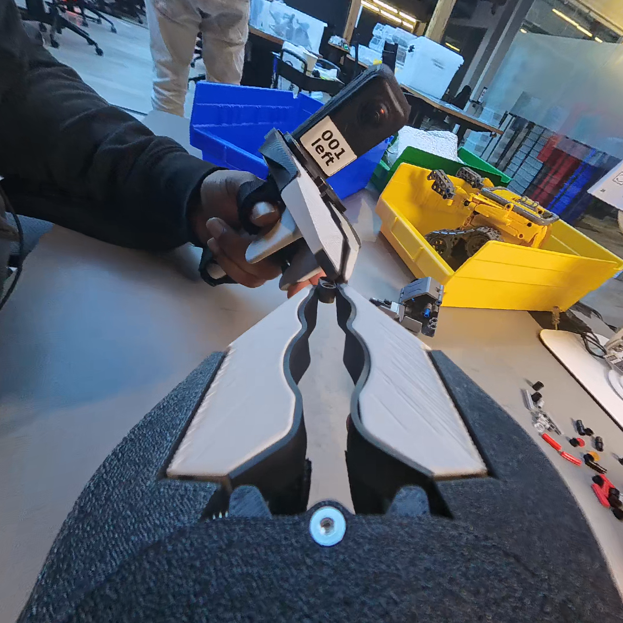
- The surface at <47, 72> — depth?
(1) 14cm
(2) 30cm
- (2)
- What's the camera depth reading for the surface at <106, 387>?
(1) 10cm
(2) 14cm
(3) 21cm
(4) 7cm
- (3)
- The surface at <241, 355> and the surface at <622, 510>: distance?
(1) 33cm
(2) 16cm
- (1)
- How much distance separates the camera from the surface at <621, 195>?
(1) 24cm
(2) 51cm
(3) 16cm
(4) 35cm
- (4)
